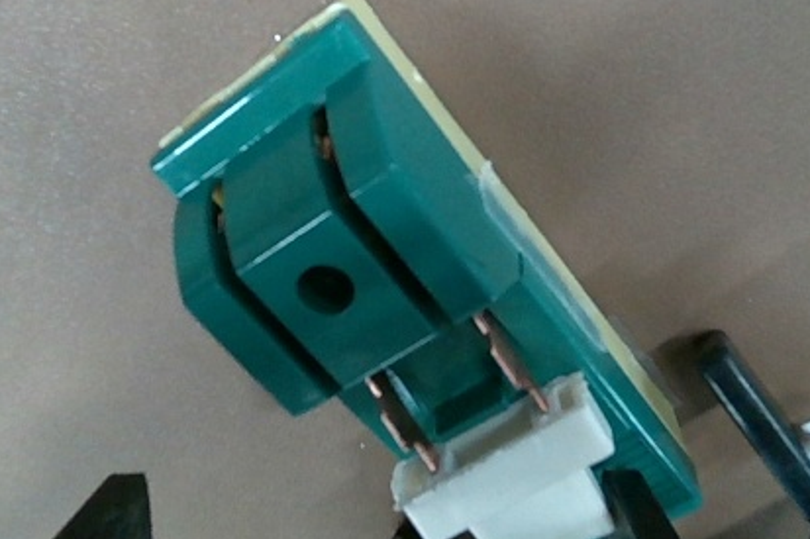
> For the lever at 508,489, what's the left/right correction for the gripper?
From here, 0.025 meters to the right.
